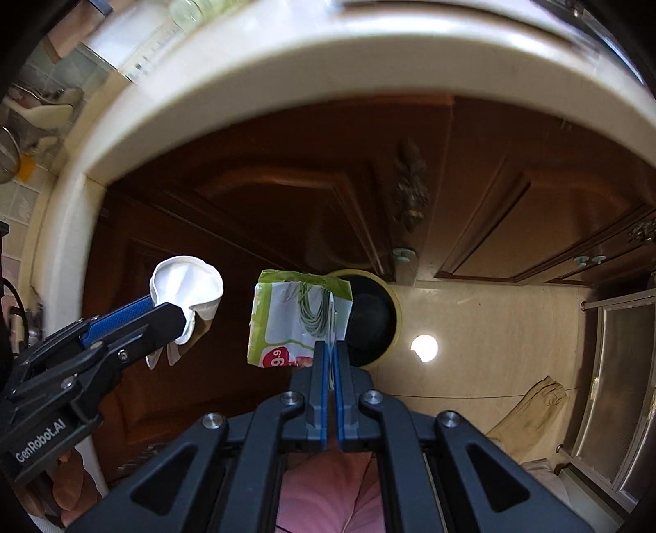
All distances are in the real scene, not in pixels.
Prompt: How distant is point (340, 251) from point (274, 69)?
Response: approx 0.384 metres

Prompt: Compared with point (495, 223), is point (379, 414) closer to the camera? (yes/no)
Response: yes

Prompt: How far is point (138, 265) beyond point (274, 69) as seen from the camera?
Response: 0.179 metres, approximately.

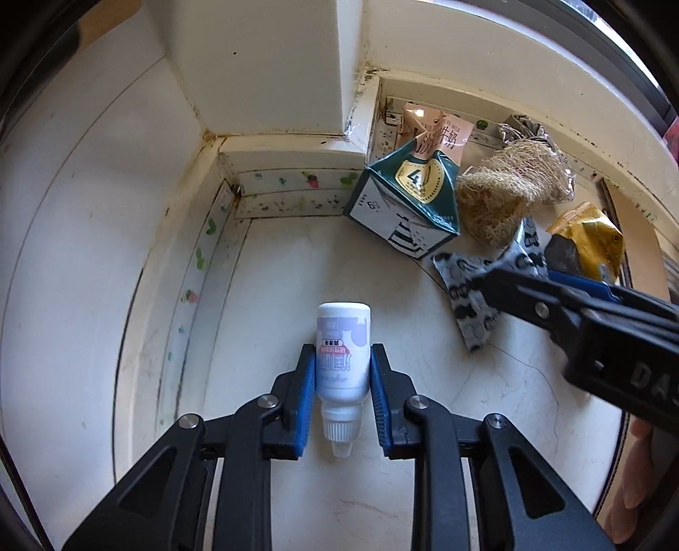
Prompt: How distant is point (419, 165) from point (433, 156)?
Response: approx 0.011 metres

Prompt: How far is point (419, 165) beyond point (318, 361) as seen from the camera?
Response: 0.021 metres, approximately.

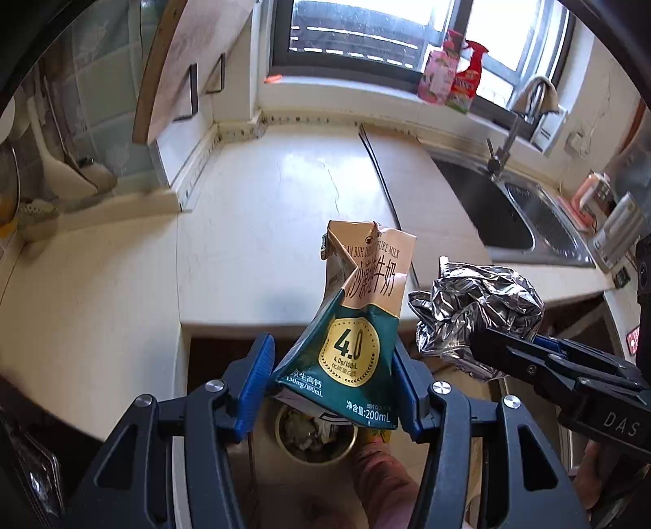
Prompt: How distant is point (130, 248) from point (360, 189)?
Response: approx 0.383 metres

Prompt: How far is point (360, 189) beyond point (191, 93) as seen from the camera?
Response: 0.196 metres, approximately.

